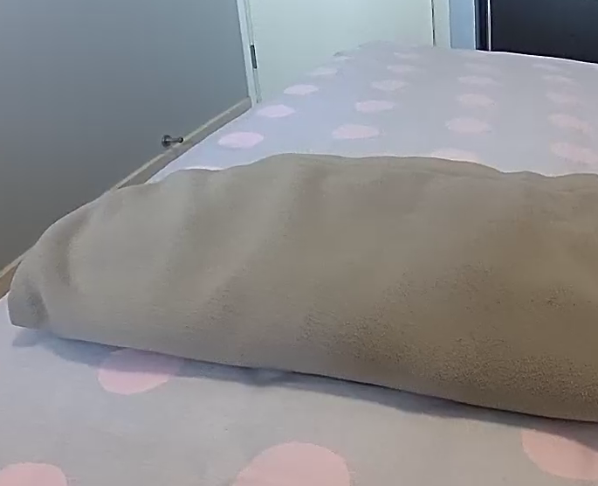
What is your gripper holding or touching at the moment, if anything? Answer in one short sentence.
No gripper is visible in the view, and nothing can be seen being held or touched.
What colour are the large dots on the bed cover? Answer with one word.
Pink
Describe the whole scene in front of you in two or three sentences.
A beige piece of soft fabric, folded or bunched up, lies across a pale bed cover with pink polka dots. Behind it are a plain grey wall with a light wooden skirting board and a small metal door stop, and a white door. A dark panel is partly visible at the top right.
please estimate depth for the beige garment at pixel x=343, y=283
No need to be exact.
46 cm.
